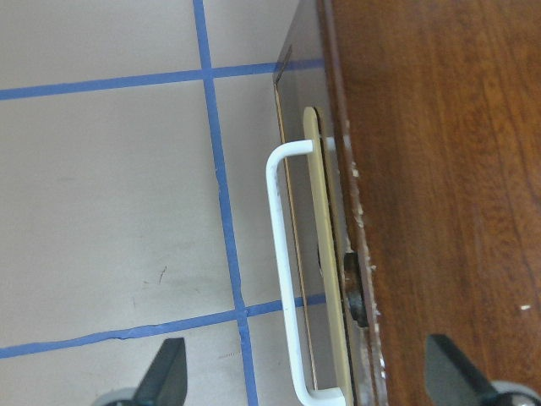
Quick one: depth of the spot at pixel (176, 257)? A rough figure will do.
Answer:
0.39 metres.
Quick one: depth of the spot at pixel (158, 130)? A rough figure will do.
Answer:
0.38 metres.
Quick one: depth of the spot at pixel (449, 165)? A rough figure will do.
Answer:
0.21 metres.
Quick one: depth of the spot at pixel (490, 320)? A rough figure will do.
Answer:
0.21 metres.
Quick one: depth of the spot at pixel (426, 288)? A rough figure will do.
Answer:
0.21 metres.
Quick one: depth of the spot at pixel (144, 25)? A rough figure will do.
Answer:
0.38 metres.
